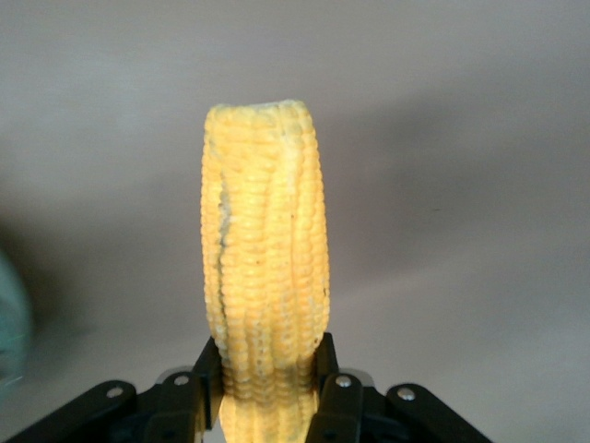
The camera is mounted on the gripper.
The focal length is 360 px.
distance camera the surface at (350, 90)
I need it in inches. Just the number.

11.7

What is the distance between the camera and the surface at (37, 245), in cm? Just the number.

33.3

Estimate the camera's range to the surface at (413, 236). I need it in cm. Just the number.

34.6

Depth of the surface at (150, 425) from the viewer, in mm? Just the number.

89

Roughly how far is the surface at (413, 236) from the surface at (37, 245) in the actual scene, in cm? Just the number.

35.8

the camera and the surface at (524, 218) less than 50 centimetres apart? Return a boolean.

true

